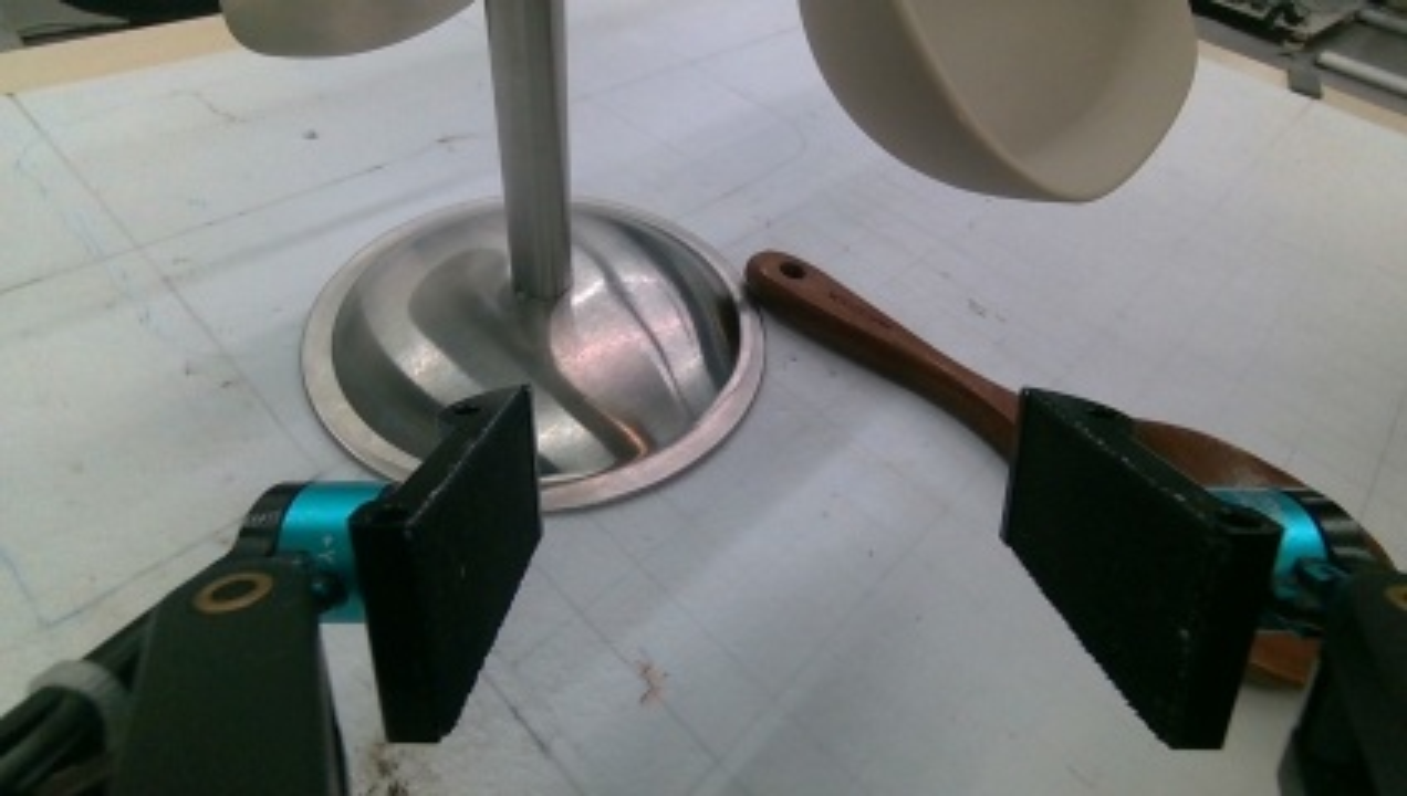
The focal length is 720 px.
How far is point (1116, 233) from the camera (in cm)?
32.7
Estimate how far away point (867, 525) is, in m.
0.206
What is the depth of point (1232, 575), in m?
0.067
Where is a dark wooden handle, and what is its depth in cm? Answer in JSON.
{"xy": [794, 290], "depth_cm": 25.0}
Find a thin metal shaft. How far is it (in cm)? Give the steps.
Location: (529, 233)
Edge pixels: (501, 151), (564, 149)
Size in pixels = √((564 - 501)² + (151 - 149)²) = 63 px
True size ≈ 1.7 cm
Distance = focal length · true size / size in pixels = 720 · 1.7 / 63 = 19.4 cm
